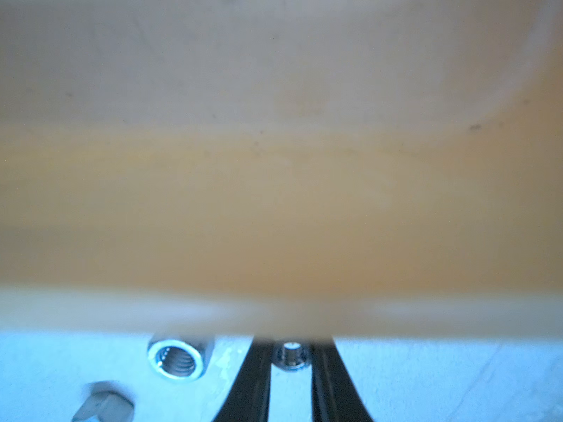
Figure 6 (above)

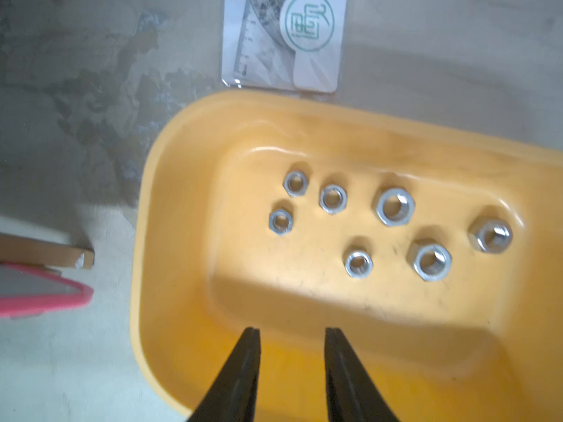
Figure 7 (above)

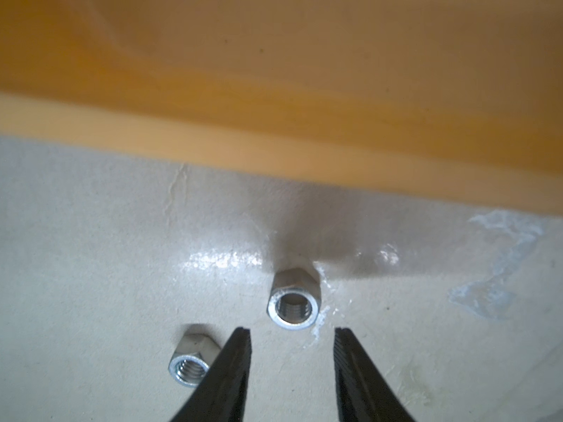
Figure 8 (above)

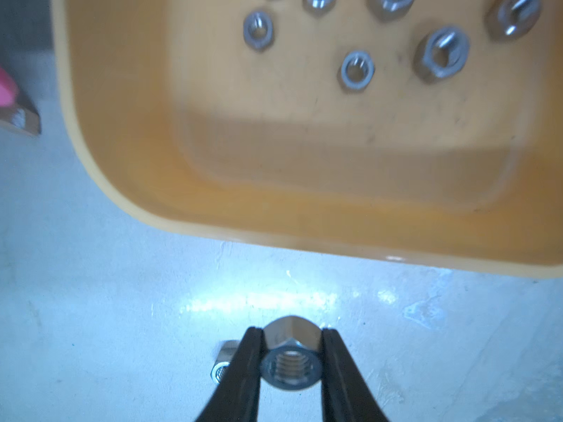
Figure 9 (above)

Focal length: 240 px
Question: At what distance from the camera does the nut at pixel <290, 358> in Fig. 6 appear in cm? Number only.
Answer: 8.6

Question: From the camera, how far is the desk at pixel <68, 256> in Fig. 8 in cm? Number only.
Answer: 13.1

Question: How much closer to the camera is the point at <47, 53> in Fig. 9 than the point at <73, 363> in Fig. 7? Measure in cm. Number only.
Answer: 6.4

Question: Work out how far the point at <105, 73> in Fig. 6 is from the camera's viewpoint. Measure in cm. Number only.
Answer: 7.9

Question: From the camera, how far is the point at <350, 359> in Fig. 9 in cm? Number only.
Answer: 7.5

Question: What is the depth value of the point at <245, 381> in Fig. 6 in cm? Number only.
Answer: 6.8

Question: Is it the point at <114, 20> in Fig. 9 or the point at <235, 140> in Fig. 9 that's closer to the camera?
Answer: point at <114, 20> in Fig. 9

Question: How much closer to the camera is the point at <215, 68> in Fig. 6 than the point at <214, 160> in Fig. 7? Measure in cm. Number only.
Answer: 8.7

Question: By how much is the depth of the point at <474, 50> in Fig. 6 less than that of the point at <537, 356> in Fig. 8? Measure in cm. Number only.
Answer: 5.5

